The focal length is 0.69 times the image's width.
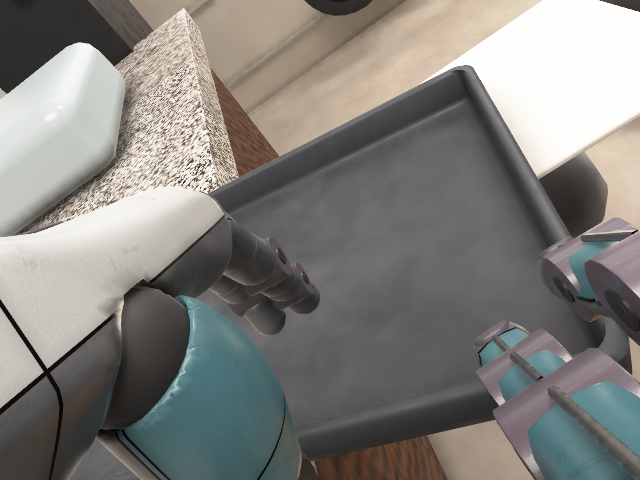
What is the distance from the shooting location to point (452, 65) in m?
0.50

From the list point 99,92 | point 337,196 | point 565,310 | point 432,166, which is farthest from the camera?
point 99,92

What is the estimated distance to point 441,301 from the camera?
1.032 ft

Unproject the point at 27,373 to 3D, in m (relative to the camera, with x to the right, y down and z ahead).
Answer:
(-0.044, 0.020, 0.067)

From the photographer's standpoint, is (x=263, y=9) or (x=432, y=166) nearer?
(x=432, y=166)

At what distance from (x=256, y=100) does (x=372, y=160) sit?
260.2cm

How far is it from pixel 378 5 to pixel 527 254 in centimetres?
282.1

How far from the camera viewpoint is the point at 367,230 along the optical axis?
1.292ft

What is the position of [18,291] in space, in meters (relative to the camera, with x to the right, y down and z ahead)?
(-0.050, 0.008, 0.073)

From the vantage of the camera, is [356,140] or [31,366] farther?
[356,140]

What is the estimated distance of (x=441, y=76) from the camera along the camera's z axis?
41.2cm

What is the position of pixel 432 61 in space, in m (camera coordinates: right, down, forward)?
(0.555, -0.881, 2.196)

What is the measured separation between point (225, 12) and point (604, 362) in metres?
2.83

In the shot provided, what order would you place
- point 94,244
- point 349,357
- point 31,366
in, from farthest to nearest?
1. point 349,357
2. point 94,244
3. point 31,366

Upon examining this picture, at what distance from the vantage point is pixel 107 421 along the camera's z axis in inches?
3.48

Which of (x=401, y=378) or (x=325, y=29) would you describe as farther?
(x=325, y=29)

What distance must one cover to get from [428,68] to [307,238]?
2.01 meters

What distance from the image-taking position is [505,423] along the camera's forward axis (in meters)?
0.08

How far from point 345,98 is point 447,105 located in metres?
2.07

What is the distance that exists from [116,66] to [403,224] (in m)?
1.39

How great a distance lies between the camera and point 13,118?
0.82 metres

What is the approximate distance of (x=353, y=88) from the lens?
242.4cm

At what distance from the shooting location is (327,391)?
1.046ft
